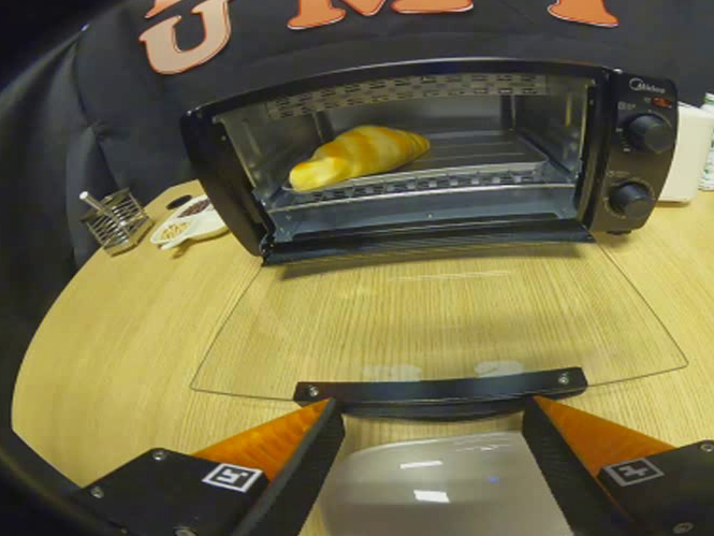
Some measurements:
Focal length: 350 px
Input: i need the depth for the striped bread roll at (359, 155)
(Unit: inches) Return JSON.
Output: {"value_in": 12.1}
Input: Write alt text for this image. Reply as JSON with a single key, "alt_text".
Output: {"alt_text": "Gripper fingers in front of an open black toaster oven with a bread-like item inside, on a wooden table"}
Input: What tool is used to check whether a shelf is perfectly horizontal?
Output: A spirit level
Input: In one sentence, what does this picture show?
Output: A gripper with orange and black fingers is in front of an open toaster oven that has a striped yellow and orange bread-like item inside.
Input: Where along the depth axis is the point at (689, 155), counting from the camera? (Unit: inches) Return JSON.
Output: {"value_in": 9.2}
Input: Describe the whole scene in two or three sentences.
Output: A black toaster oven sits on a light wooden table with its glass door folded down and a yellow and orange bread-like item on the rack inside. A gripper's two fingers reach in from the bottom of the view, with a pale, shiny object between them. A wire rack and a white dish stand to the left, and a dark cloth with large orange letters hangs behind.
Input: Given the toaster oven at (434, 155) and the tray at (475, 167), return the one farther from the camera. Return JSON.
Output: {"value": "toaster oven"}
